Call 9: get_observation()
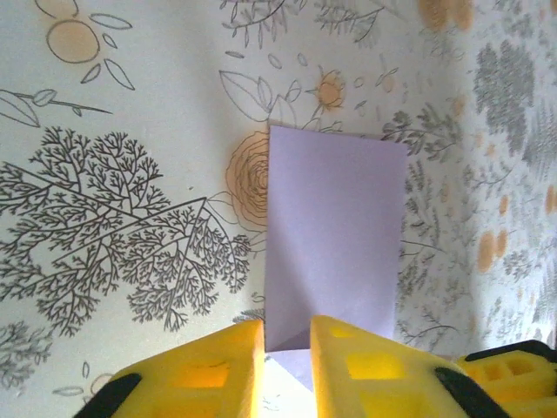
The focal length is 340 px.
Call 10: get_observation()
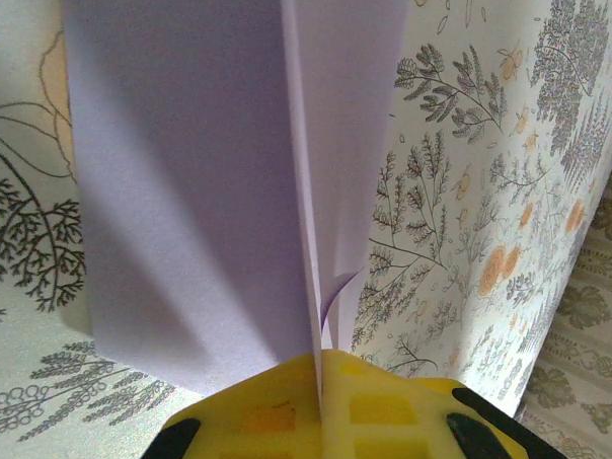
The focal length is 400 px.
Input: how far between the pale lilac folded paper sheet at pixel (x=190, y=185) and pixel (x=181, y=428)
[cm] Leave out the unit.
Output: 5.2
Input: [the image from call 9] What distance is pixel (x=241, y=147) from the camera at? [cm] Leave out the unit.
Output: 13.1
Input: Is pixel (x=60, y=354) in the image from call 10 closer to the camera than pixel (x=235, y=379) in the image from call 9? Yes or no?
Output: No
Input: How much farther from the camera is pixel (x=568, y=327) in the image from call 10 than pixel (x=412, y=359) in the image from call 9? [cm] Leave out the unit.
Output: 52.5
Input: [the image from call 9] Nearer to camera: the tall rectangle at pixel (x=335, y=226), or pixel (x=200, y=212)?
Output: pixel (x=200, y=212)
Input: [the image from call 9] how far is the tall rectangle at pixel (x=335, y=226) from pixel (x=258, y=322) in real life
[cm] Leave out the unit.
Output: 9.2
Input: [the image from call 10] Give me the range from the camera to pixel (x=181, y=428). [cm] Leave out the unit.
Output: 6.2
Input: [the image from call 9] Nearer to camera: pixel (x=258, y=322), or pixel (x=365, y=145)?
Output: pixel (x=258, y=322)
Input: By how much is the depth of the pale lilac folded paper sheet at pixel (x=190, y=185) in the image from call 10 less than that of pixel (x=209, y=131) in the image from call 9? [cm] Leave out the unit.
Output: 2.9
